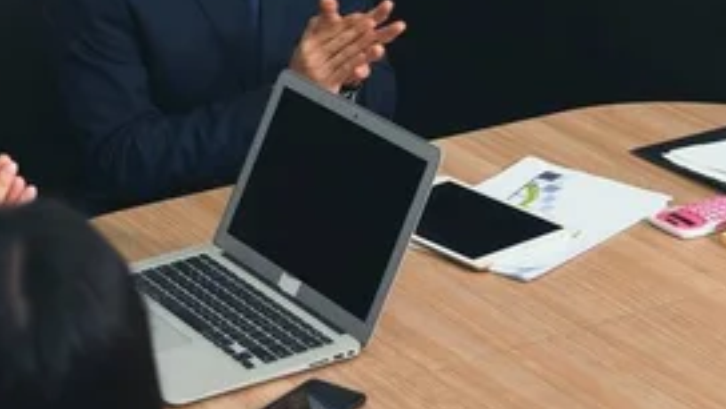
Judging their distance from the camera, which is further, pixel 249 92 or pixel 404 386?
pixel 249 92

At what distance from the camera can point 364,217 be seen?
2.14 meters

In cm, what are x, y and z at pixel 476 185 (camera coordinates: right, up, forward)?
(14, 2, 254)

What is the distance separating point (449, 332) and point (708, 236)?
0.41 m

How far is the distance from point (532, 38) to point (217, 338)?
1979mm

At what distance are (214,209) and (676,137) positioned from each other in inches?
25.7

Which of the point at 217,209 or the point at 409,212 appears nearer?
the point at 409,212

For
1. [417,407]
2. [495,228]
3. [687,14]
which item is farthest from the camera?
[687,14]

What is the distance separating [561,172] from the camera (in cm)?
258

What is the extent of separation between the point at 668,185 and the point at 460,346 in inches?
20.8

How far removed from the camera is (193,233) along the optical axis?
241 cm

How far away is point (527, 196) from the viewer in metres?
2.50

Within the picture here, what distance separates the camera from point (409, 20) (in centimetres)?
383

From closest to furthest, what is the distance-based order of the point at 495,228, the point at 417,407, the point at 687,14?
the point at 417,407 → the point at 495,228 → the point at 687,14

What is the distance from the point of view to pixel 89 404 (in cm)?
124

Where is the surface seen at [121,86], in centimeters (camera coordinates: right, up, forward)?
(-32, 16, 268)

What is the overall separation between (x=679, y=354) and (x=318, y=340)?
0.38 metres

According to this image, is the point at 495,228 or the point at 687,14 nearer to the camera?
the point at 495,228

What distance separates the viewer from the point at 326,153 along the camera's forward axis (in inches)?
86.2

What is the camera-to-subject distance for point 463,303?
2.23m

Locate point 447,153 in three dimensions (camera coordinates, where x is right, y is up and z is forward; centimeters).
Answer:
(11, 7, 266)

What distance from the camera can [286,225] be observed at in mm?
2238

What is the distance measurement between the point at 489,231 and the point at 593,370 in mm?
334
